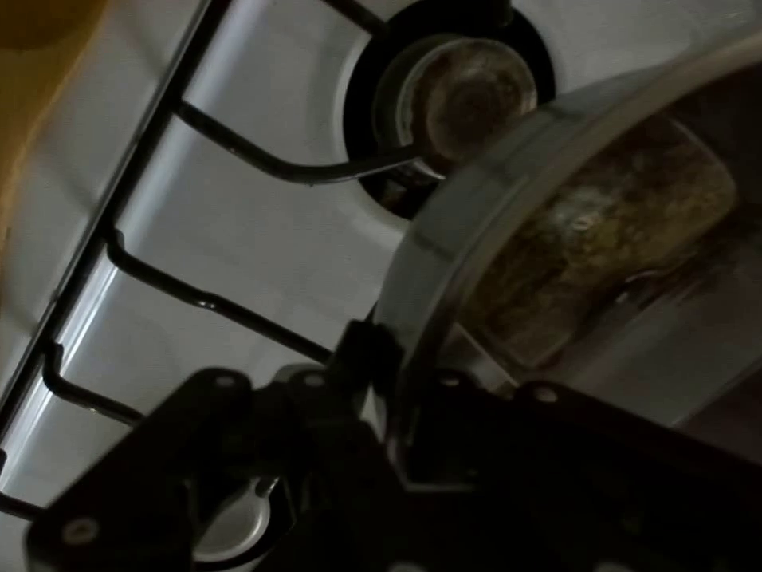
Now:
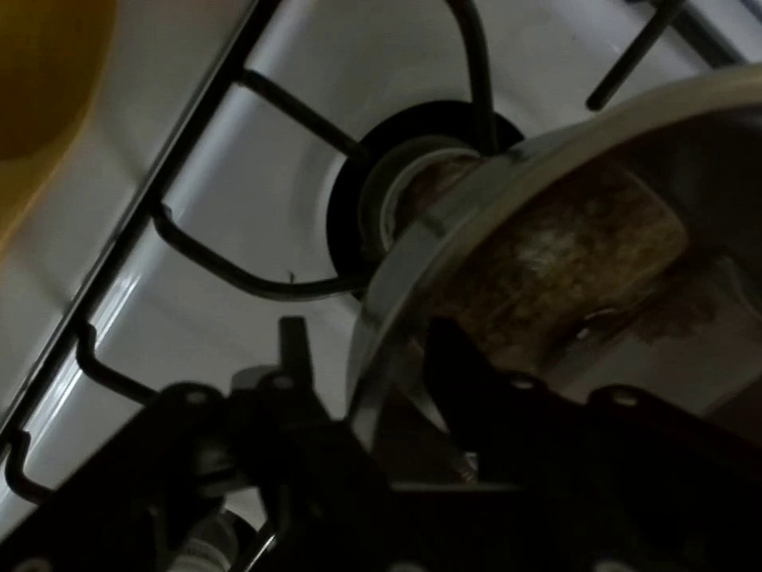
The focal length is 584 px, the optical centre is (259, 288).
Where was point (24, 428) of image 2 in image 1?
[56, 339]
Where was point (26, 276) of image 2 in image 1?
[53, 178]
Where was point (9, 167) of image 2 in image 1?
[34, 56]
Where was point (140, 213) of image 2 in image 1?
[162, 111]
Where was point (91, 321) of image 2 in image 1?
[118, 225]
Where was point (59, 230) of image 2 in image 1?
[83, 129]
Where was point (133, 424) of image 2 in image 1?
on the gripper
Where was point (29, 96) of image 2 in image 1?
out of view
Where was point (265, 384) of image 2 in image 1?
on the gripper
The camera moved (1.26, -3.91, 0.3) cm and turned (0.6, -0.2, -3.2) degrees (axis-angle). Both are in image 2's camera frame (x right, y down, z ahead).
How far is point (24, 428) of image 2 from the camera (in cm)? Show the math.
Match in image 1: (56, 339)
Lens distortion: small
Without the rotation = (56, 339) rotated by (-0.6, 0.2, 3.2) degrees = (55, 334)
Parallax in y = 334 − 428 = -94 px
Pixels from centre = 334 − 288 = 46 px
Depth = (focal length × move down − pixels from centre × move ahead) / parallax = (584 × (-3.91) − 46 × 0.3) / (-94) = (-2283.44 − 13.8) / (-94) = -2297.24 / (-94) = 24.4 cm
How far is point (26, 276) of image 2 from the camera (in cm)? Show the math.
Match in image 1: (53, 178)
Lens distortion: small
Without the rotation = (53, 178) rotated by (-0.6, 0.2, 3.2) degrees = (62, 173)
Parallax in y = 173 − 276 = -103 px
Pixels from centre = 173 − 288 = -115 px
Depth = (focal length × move down − pixels from centre × move ahead) / parallax = (584 × (-3.91) − (-115) × 0.3) / (-103) = (-2283.44 − (-34.5)) / (-103) = -2248.94 / (-103) = 21.8 cm
